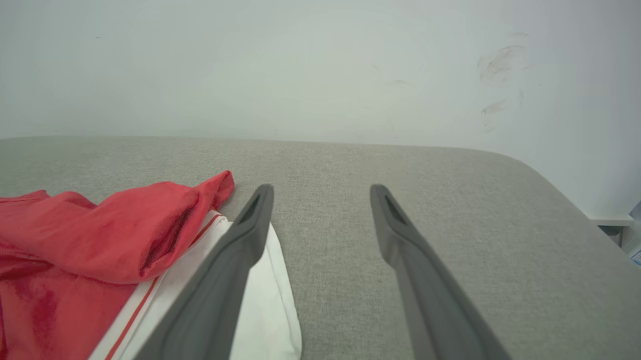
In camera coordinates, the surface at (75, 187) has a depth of 298 mm.
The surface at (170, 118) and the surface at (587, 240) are 767 mm apart.
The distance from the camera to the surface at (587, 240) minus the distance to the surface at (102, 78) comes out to -310 mm.
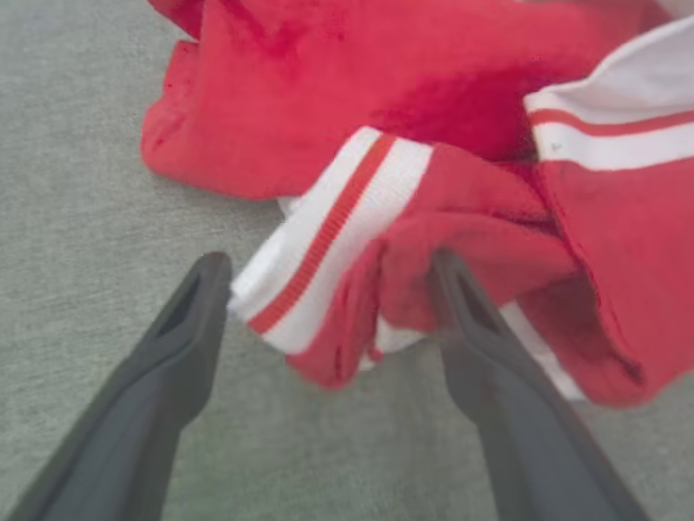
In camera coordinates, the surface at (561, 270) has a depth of 116 mm.
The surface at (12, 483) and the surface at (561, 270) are 144 mm apart.
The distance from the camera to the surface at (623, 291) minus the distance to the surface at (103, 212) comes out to -45 mm.
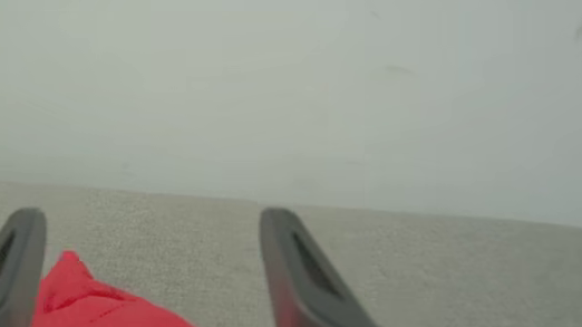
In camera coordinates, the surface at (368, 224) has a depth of 430 mm.
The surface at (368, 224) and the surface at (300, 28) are 213 mm apart.
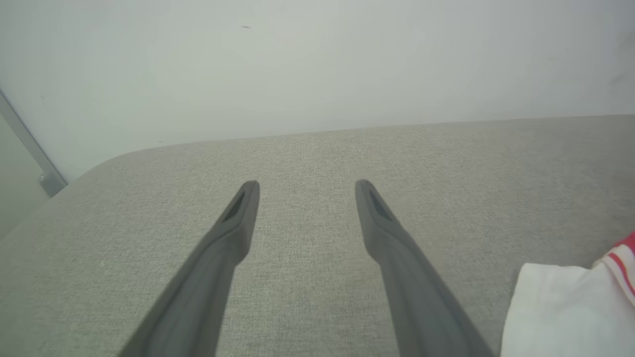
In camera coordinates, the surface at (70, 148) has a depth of 610 mm.
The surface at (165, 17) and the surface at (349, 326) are 589 mm apart.
